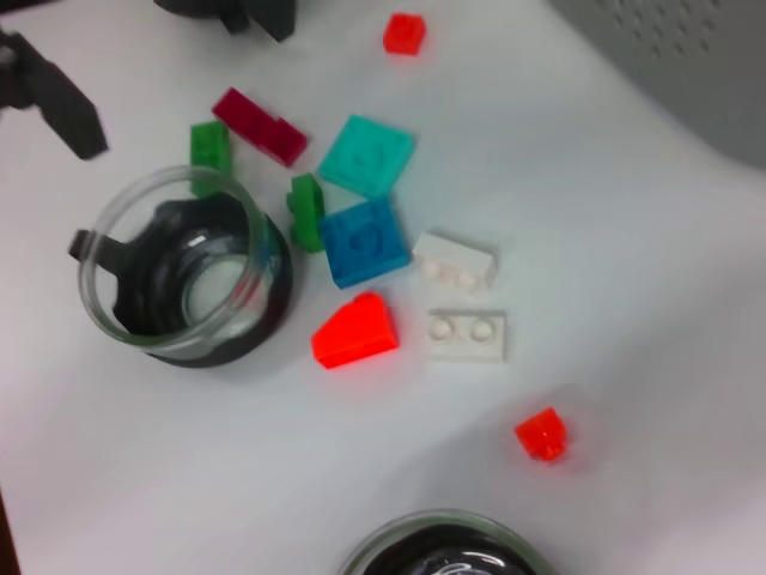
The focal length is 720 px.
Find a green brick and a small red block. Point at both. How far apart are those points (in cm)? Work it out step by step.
Green brick: pixel (304, 200), depth ≈ 31.2 cm
Small red block: pixel (405, 32), depth ≈ 34.2 cm
Difference in the image plane ≈ 9.3 cm
Depth difference = 34.2 - 31.2 = 3.0 cm
Straight-line distance = √(difference in the image plane² + depth difference²) = √(9.3² + 3.0²) = 9.8 cm
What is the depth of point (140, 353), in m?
0.321
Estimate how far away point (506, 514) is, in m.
0.258
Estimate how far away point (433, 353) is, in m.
0.288
